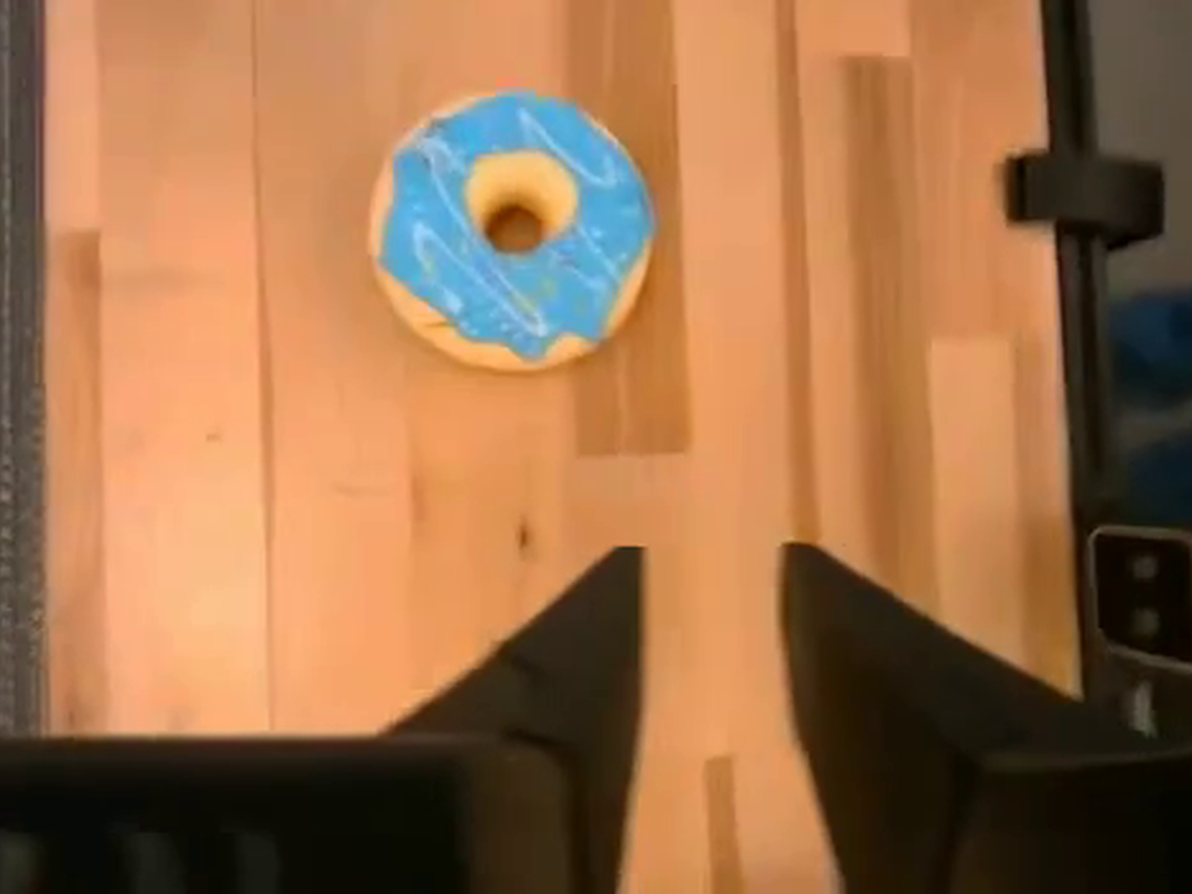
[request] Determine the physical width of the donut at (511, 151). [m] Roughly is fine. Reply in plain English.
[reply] The donut at (511, 151) has a width of 0.08 metres.
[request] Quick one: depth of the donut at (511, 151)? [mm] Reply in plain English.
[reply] The camera sees the donut at (511, 151) at a depth of 241 millimetres.
